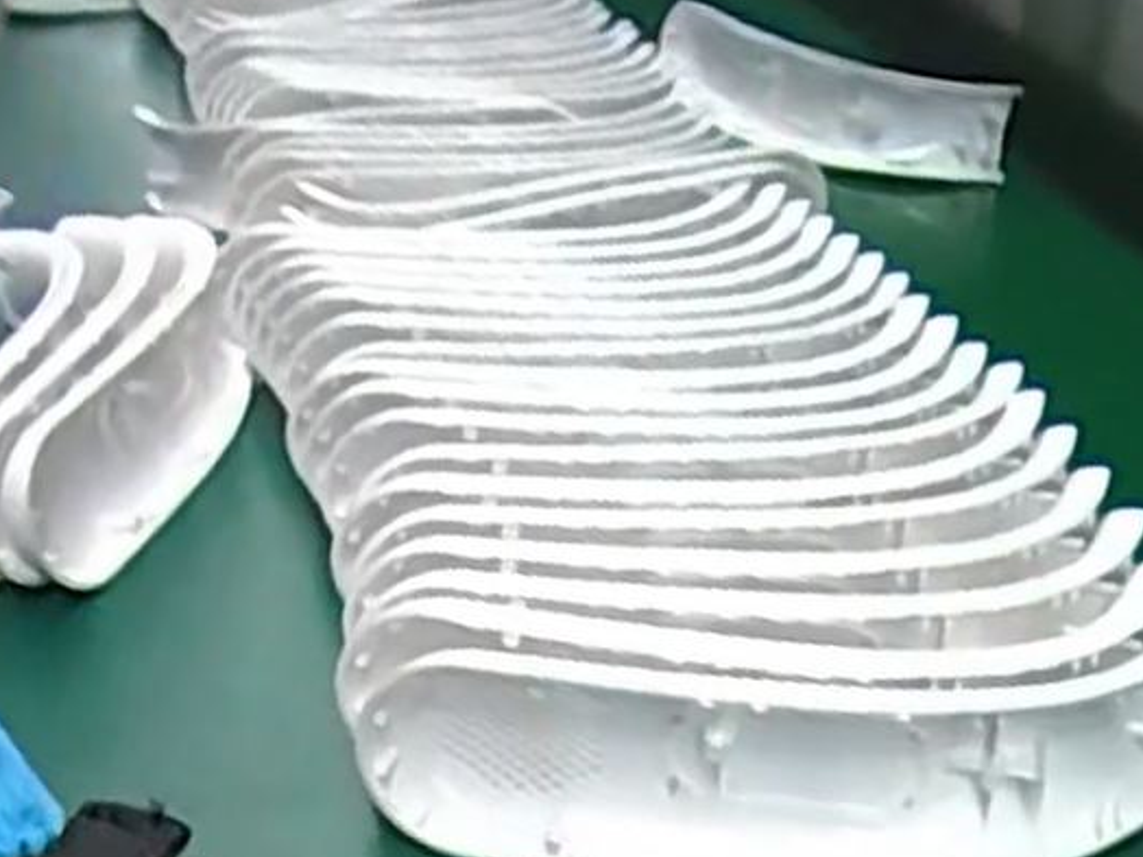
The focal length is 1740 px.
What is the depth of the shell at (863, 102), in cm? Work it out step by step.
Endpoints: (660, 54), (1004, 145)
Physical size: about 16.8 cm
Size in pixels = sqrt((1004 - 660)^2 + (145 - 54)^2) = 356 px
Distance = focal length * physical size / size in pixels = 1740 * 16.8 / 356 = 82.1 cm
